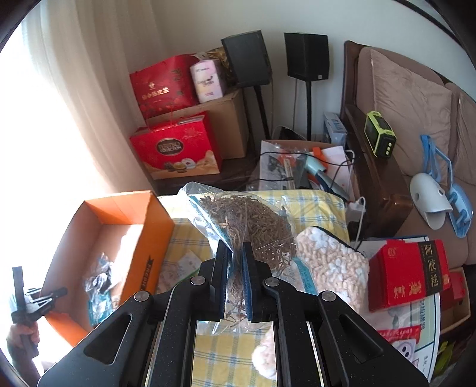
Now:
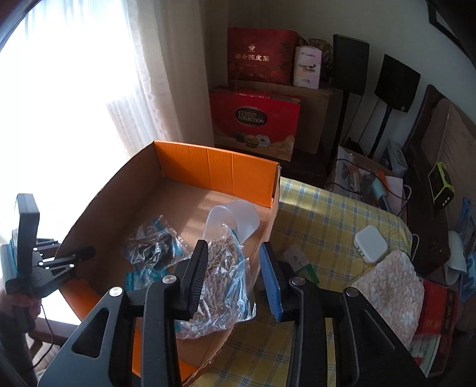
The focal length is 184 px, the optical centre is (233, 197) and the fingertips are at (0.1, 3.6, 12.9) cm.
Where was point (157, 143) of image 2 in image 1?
[87, 201]
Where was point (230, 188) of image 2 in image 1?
[139, 219]
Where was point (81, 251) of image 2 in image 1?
[57, 290]
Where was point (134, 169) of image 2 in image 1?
[77, 224]
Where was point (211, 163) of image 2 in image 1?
[120, 205]
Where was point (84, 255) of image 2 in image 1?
[59, 293]
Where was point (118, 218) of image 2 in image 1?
[76, 261]
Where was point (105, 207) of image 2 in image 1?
[64, 256]
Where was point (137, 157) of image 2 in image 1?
[76, 215]
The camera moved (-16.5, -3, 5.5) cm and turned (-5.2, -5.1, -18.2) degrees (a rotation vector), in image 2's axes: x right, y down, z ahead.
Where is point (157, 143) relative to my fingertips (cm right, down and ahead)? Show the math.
Same point in image 1: (87, 201)
Lens distortion: too large to triangulate
Depth by eye ≈ 31.2 cm
Right of the camera ≈ -14.1 cm
Down from the camera ≈ -10.1 cm
From the fingertips = (right, down, depth) - fingertips = (-14.1, -10.1, 31.2) - (0.1, 3.6, 12.9) = (-14.2, -13.7, 18.3) cm
Would closing now pinch that exact spot? no
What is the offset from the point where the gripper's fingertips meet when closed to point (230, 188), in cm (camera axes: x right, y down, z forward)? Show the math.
Same point in image 1: (139, 219)
Lens distortion: too large to triangulate
Depth by eye ≈ 31.9 cm
Right of the camera = (x - centre x) · depth / focal length = (230 - 233) · 31.9 / 184 = -0.5 cm
Down from the camera = (y - centre y) · depth / focal length = (188 - 197) · 31.9 / 184 = -1.6 cm
From the fingertips = (right, down, depth) - fingertips = (-0.5, -1.6, 31.9) - (0.1, 3.6, 12.9) = (-0.6, -5.2, 19.0) cm
Would closing now pinch that exact spot? no
